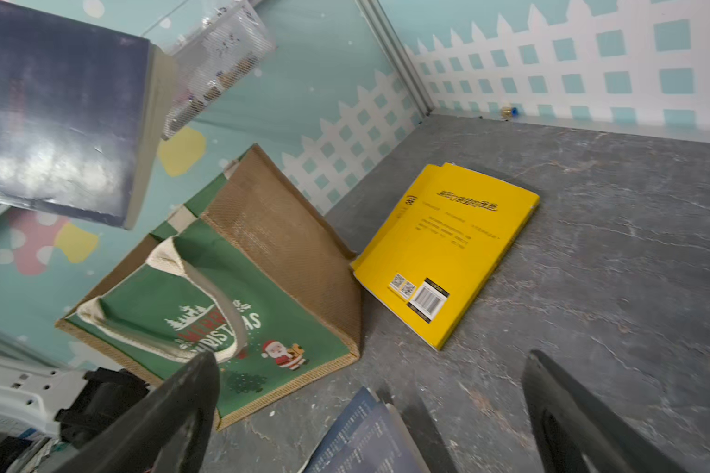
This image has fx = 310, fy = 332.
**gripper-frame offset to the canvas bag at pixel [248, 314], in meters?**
The gripper should go 0.145 meters to the left, 0.185 meters down and 0.203 meters forward.

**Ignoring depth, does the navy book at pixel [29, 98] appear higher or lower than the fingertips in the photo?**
In the photo, the navy book at pixel [29, 98] appears higher than the fingertips.

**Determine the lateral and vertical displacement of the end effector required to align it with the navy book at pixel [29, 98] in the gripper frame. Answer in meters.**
The sideways and vertical offset from the gripper's axis to the navy book at pixel [29, 98] is 0.247 meters to the left and 0.048 meters up.

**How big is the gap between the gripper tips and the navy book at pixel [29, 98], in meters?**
Looks like 0.300 meters.

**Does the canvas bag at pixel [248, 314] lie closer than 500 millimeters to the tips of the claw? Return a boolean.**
True

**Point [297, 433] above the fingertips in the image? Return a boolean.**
False.

